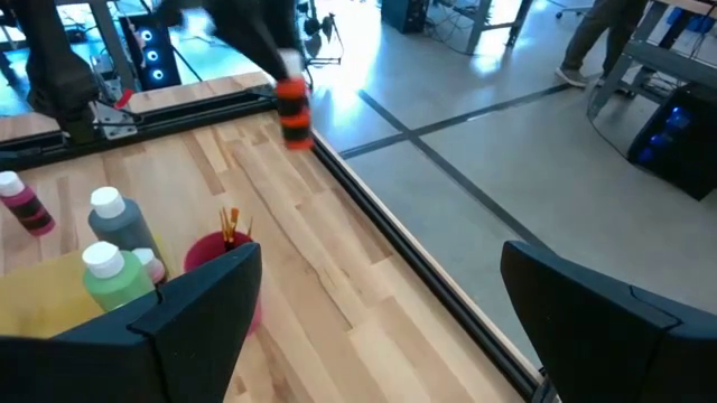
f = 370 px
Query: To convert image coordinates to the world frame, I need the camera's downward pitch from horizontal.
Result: 45 deg
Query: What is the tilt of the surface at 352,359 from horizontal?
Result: 0 deg
